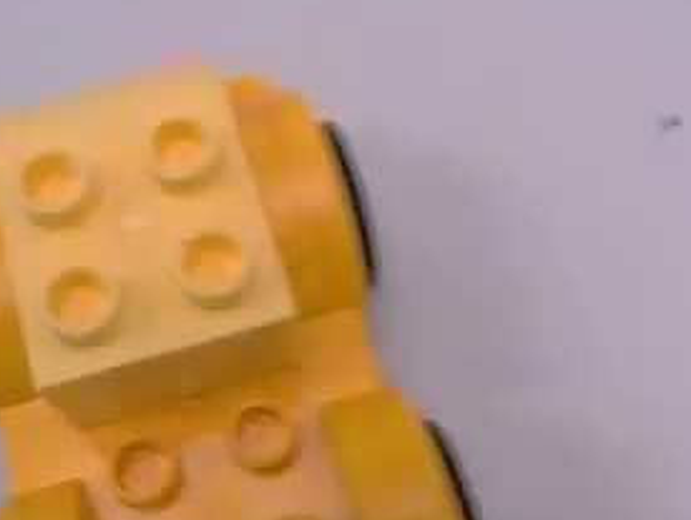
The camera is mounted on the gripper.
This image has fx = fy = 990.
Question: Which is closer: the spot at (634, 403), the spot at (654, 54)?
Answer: spot at (634, 403)

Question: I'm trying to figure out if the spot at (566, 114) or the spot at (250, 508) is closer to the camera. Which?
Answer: spot at (250, 508)

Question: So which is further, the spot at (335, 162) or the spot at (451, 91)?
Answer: spot at (451, 91)

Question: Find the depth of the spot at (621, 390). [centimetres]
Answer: 15

